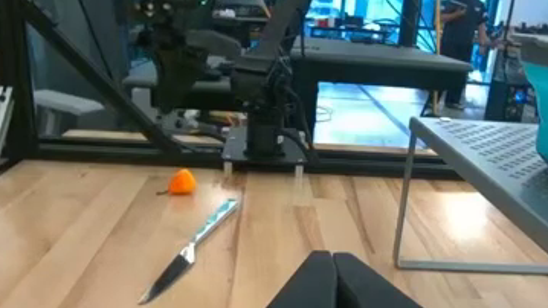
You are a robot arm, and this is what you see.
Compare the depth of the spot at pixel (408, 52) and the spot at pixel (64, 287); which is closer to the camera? the spot at pixel (64, 287)
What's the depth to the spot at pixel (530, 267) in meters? 0.504 meters
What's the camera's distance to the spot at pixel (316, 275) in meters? 0.088 meters
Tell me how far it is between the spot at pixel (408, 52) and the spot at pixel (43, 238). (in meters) 1.038 meters
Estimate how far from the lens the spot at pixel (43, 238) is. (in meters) 0.519 meters
